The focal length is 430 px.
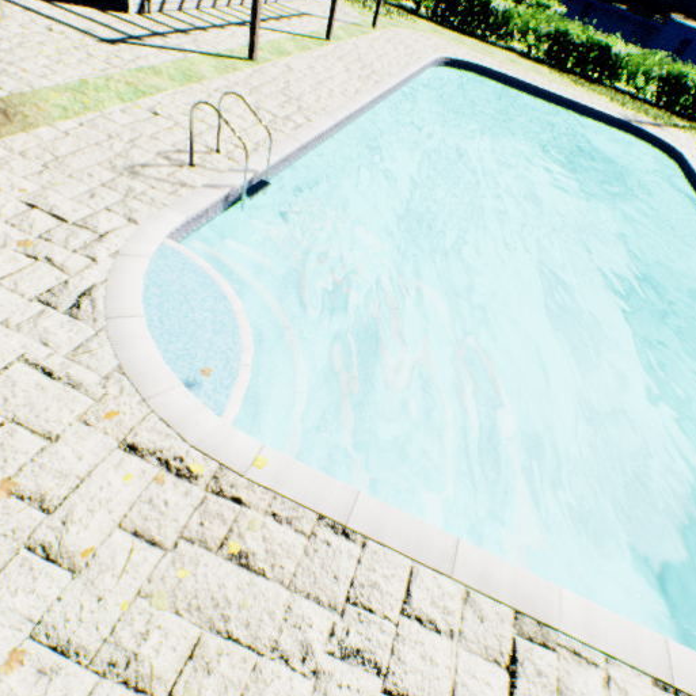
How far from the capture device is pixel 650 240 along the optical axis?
591 inches

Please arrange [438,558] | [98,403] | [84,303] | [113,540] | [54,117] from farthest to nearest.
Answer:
[54,117]
[84,303]
[98,403]
[438,558]
[113,540]

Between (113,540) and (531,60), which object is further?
(531,60)

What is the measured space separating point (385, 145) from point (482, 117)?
6.76 meters

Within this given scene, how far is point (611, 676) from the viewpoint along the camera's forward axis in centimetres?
299

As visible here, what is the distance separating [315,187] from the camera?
9.70 meters

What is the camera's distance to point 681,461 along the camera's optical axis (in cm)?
771

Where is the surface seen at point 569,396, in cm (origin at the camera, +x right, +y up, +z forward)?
(423, -93, 821)

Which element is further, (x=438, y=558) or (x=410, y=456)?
(x=410, y=456)

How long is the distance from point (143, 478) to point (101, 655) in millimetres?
1041

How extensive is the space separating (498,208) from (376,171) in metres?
4.39

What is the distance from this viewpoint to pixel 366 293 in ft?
26.8

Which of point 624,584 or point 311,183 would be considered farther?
point 311,183

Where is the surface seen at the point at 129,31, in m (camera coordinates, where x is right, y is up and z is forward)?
(-4.85, 7.04, 9.63)

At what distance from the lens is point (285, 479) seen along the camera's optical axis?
11.0ft

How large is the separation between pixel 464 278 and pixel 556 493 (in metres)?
5.57

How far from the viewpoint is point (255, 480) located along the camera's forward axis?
3.30 metres

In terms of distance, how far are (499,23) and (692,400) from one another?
22.7m

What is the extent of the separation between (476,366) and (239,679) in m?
6.55

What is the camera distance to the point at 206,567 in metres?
2.87

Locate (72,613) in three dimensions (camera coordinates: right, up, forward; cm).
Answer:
(-157, -152, 256)

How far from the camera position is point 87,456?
3.17 meters

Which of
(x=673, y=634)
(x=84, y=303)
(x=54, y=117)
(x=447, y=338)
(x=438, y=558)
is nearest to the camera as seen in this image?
(x=438, y=558)
